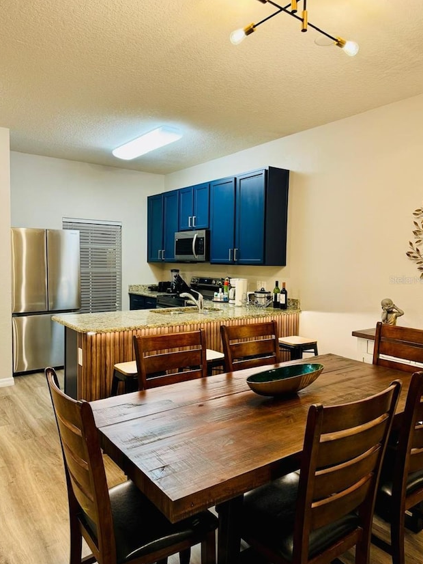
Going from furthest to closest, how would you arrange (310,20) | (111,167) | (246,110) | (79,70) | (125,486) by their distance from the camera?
(111,167), (246,110), (79,70), (310,20), (125,486)

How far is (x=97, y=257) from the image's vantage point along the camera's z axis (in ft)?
19.0

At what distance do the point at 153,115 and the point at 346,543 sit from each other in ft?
11.4

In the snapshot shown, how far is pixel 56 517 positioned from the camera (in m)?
2.11

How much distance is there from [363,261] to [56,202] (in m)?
4.02

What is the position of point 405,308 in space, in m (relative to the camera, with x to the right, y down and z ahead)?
(1.59, 0.22, 3.18)

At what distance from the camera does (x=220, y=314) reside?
144 inches

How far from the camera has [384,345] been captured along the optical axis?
7.97ft

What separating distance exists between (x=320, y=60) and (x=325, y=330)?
2383 millimetres

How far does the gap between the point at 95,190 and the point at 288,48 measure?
12.7 ft

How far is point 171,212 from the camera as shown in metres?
5.65

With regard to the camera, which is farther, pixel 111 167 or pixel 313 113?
pixel 111 167

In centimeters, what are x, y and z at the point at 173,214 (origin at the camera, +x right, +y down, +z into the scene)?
(-54, -97, 560)

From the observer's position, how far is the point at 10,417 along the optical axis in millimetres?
3405

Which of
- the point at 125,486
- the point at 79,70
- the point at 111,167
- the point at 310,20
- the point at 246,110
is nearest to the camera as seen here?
the point at 125,486

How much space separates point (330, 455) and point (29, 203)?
198 inches

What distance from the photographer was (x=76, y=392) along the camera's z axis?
10.8ft

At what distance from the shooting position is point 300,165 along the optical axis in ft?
13.4

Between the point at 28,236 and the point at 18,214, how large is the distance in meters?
0.70

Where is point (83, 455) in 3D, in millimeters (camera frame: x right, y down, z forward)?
(-380, 516, 1163)

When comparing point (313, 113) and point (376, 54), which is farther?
point (313, 113)

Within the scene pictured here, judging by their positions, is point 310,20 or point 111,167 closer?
point 310,20

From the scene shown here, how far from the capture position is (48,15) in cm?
214
